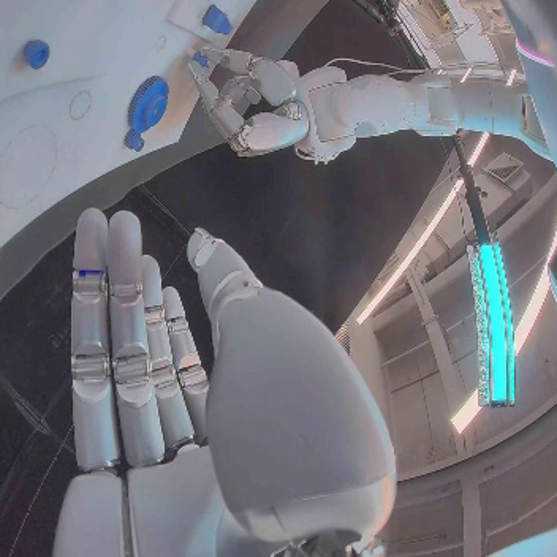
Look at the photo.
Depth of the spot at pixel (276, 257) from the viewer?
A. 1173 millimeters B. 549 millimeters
A

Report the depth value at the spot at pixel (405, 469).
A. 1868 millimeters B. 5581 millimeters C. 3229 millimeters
A

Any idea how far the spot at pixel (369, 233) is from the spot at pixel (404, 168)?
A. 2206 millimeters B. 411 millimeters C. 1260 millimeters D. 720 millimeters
B

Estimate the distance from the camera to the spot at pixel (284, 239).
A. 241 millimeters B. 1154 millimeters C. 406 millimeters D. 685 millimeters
B

